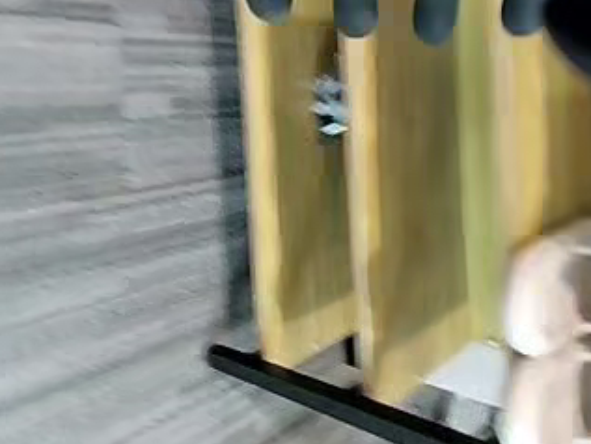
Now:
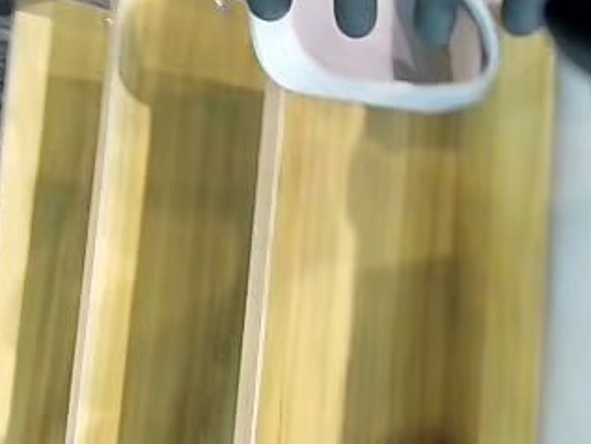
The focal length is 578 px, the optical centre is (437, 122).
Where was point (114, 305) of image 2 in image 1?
[367, 153]
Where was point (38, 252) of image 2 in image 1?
[276, 143]
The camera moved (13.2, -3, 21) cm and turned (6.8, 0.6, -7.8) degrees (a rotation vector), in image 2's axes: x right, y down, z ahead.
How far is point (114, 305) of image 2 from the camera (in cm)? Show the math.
Match in image 1: (367, 153)
Lens distortion: small
With the camera's turn undone = (367, 153) rotated by (-6.8, -0.6, 7.8) degrees = (352, 212)
Parallax in x = 352 − 114 = 238 px
Pixels from centre = 352 − 437 = -85 px
Depth = (focal length × move right − pixels from centre × move ahead) / parallax = (578 × 13.2 − (-85) × 21) / 238 = (7629.6 − (-1785)) / 238 = 9414.6 / 238 = 39.6 cm
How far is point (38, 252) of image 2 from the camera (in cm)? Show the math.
Match in image 1: (276, 143)
Lens distortion: small
With the camera's turn undone = (276, 143) rotated by (-6.8, -0.6, 7.8) degrees = (262, 189)
Parallax in x = 262 − 38 = 224 px
Pixels from centre = 262 − 437 = -175 px
Depth = (focal length × move right − pixels from centre × move ahead) / parallax = (578 × 13.2 − (-175) × 21) / 224 = (7629.6 − (-3675)) / 224 = 11304.6 / 224 = 50.5 cm
